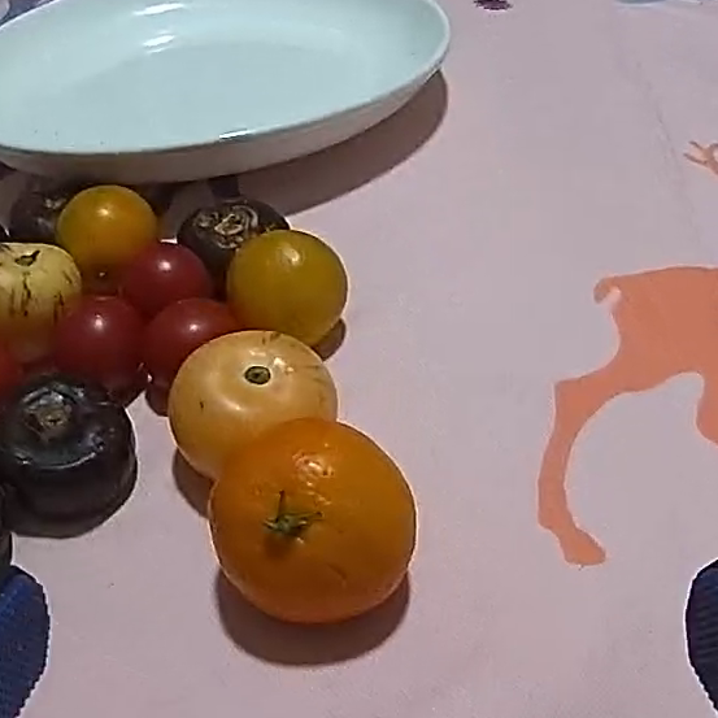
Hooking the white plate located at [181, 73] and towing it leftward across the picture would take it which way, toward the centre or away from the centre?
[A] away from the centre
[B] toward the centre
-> A
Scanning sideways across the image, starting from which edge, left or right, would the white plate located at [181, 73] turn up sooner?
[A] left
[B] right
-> A
